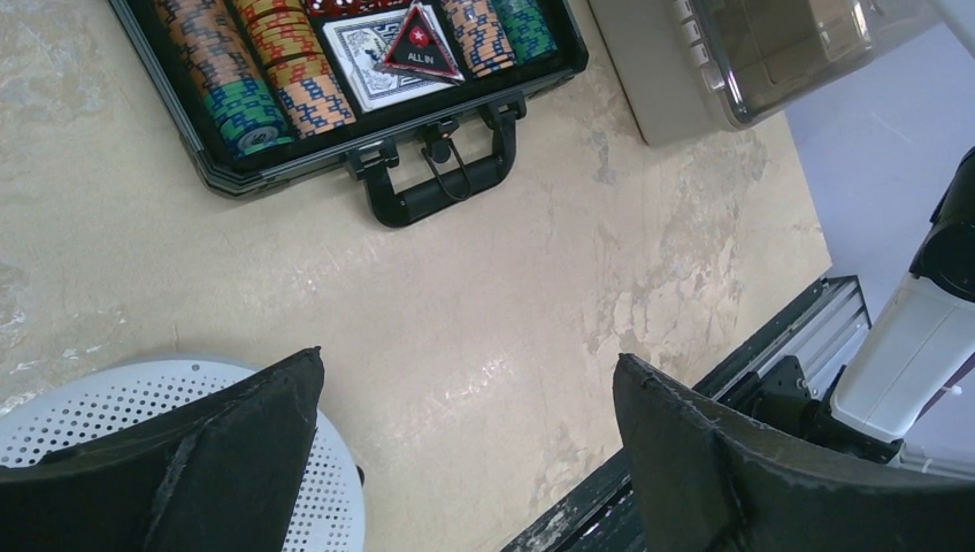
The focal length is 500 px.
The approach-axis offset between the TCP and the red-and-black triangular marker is 28.9 cm.
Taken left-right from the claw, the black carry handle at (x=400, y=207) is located 6.1 cm to the left.
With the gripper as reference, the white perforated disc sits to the left.
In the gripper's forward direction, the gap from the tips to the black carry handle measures 20.0 cm.
